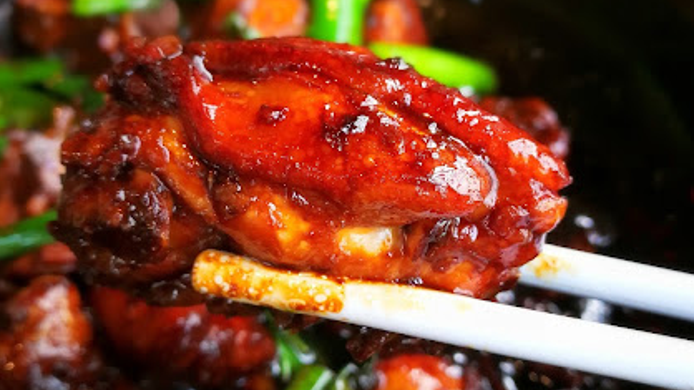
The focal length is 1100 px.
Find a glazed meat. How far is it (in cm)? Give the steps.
Position in the image: (301, 168)
Opposite edges: (67, 153), (560, 188)
Size in pixels = sqrt((560 - 67)^2 + (188 - 153)^2) = 494 px
Physical size ≈ 7.0 cm
Distance = focal length * physical size / size in pixels = 1100 * 7.0 / 494 = 15.6 cm
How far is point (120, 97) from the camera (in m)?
0.162
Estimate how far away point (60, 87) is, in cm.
26.4
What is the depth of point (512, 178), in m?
0.157
